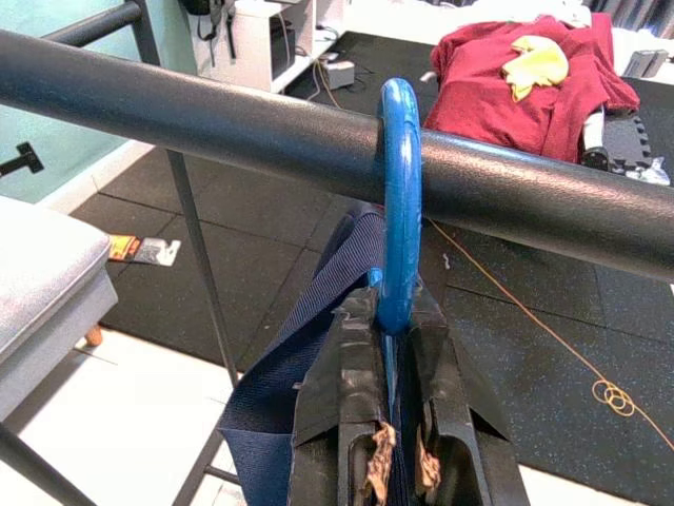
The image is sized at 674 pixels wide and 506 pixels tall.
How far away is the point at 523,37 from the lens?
4.083 ft

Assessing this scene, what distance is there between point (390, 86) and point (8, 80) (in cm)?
10.9

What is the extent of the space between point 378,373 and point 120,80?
0.102 meters

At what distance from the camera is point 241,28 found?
1616 mm

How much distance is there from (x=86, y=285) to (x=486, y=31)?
56.81 inches

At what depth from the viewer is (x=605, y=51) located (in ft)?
4.383

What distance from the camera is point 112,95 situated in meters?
0.115

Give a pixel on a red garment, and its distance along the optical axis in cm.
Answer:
(489, 103), 114.8 cm

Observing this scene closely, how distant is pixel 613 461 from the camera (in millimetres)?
923

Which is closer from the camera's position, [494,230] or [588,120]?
[494,230]

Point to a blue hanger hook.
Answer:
(397, 190)

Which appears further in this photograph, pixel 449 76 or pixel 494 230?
pixel 449 76

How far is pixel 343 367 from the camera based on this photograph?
0.072 m

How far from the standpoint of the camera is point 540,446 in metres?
0.933

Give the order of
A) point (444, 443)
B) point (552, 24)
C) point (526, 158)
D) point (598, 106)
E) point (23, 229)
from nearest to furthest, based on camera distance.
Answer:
point (444, 443) → point (526, 158) → point (23, 229) → point (598, 106) → point (552, 24)

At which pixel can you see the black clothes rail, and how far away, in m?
[190,115], 0.112 m

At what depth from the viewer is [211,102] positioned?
11.1cm

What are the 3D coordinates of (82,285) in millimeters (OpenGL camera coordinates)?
(-502, -74, -834)

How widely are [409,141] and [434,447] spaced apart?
53 millimetres

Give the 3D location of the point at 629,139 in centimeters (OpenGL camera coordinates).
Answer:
(77.4, 28.6, -112.5)
